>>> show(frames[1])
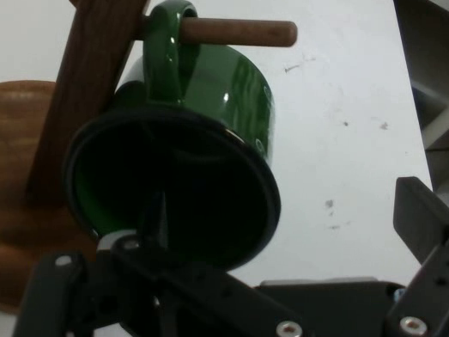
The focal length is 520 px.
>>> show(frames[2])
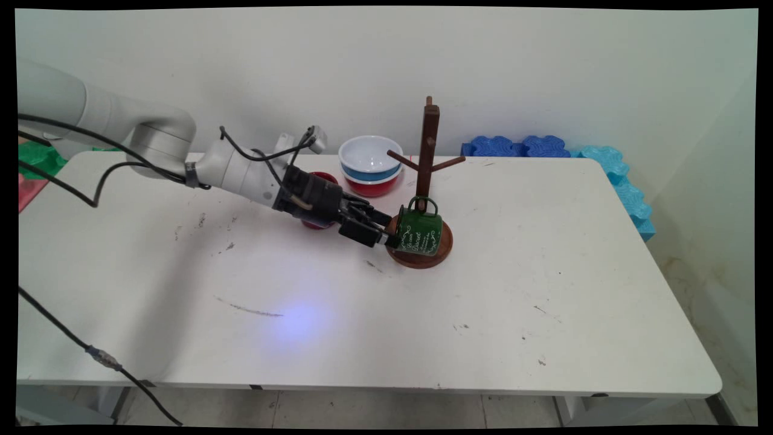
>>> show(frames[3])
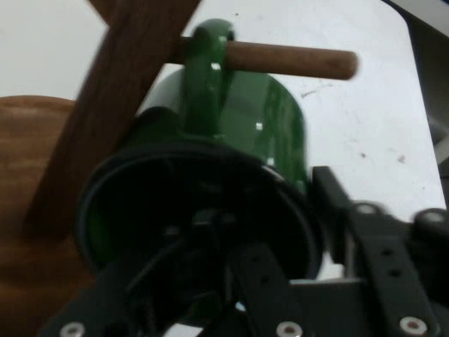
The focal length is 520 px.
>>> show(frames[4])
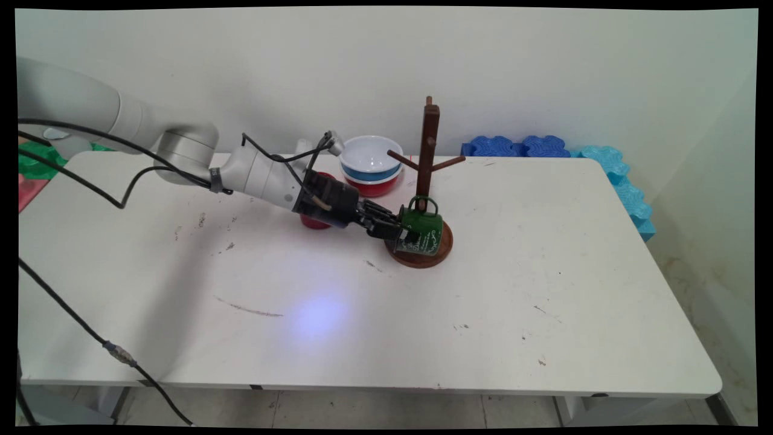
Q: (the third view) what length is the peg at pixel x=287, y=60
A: Approximately 0.043 m.
